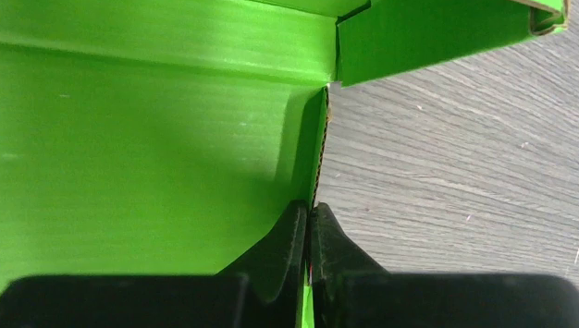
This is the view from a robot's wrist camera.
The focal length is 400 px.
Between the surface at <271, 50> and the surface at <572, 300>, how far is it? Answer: 118mm
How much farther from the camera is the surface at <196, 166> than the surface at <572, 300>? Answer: 102mm
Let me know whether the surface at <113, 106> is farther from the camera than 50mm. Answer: Yes
